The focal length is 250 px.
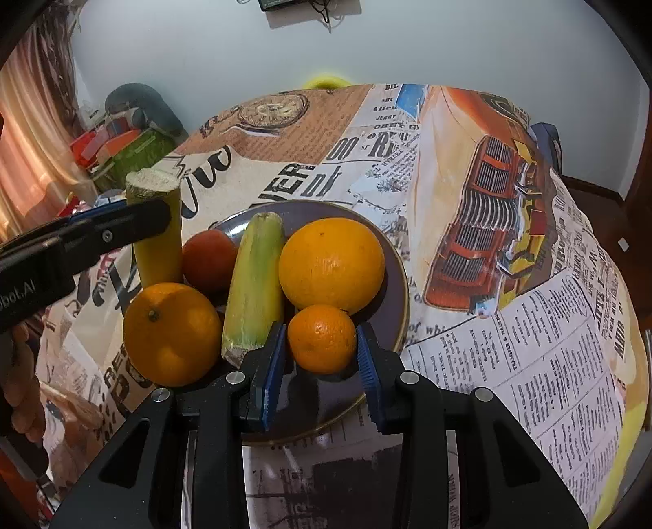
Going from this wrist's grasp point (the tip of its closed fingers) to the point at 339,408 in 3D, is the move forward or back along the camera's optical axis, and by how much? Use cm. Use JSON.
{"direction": "back", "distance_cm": 1.9}

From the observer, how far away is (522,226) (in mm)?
165

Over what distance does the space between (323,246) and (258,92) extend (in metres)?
1.276

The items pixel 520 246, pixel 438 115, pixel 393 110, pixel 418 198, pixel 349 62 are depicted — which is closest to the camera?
pixel 520 246

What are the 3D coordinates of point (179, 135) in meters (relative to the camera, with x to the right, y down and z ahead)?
(-0.852, -0.819, 1.207)

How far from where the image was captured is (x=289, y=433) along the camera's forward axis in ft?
0.346

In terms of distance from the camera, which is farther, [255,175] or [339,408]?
[255,175]

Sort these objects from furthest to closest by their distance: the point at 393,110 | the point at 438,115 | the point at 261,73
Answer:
the point at 261,73
the point at 393,110
the point at 438,115

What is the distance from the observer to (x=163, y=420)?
5.3 centimetres

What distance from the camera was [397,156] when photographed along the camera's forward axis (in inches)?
10.02

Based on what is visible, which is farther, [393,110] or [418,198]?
[393,110]

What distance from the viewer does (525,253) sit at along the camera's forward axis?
0.150 metres

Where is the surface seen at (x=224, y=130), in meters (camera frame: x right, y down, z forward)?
(-0.163, -0.242, 0.369)

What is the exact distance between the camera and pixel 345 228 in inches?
5.51

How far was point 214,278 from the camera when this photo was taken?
0.168 metres

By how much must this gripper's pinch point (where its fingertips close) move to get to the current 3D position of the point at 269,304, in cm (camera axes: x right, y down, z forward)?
(-2.9, -1.7, 0.9)

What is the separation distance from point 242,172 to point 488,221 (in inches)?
11.72

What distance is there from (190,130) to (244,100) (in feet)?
1.364

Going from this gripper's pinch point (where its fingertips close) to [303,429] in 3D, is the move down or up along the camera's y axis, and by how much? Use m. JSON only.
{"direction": "down", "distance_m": 0.043}

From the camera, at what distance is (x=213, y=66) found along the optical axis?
890 millimetres

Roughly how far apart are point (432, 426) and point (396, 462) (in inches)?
3.00

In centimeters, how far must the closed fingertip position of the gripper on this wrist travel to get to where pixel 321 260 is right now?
4.1

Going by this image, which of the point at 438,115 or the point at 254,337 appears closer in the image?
the point at 254,337

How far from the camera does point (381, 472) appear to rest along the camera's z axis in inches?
3.83

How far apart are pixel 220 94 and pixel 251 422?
145.6 cm

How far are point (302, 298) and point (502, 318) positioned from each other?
0.129 m

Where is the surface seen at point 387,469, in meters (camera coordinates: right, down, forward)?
(0.036, 0.105, 0.098)
